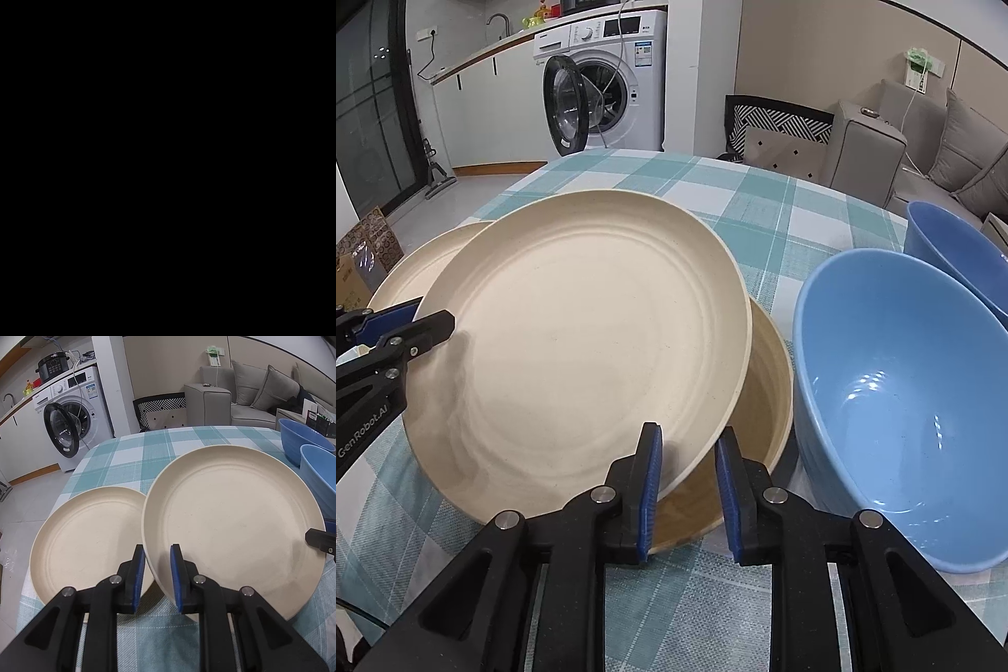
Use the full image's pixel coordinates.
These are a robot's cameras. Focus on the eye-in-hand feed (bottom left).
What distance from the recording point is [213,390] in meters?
0.751

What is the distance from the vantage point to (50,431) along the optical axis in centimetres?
93.4

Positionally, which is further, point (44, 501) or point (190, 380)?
point (190, 380)

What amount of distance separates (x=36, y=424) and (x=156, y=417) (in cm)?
125.6

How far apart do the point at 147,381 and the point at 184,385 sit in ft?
1.207

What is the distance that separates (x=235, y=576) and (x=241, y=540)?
38 millimetres

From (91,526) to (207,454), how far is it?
187mm

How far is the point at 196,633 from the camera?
0.369ft

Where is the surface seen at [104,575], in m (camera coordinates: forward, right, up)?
(0.163, -0.074, -0.084)

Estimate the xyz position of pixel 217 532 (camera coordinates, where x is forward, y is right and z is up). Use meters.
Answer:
(0.154, 0.050, -0.028)

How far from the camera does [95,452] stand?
413 mm

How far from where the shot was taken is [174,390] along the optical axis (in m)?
1.320

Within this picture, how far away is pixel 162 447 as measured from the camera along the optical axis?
0.374 metres

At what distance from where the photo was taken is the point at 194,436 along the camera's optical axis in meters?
0.408

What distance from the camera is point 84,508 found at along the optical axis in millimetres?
232

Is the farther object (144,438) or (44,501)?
(44,501)

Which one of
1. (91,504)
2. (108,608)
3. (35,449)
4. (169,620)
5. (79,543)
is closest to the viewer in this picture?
(108,608)
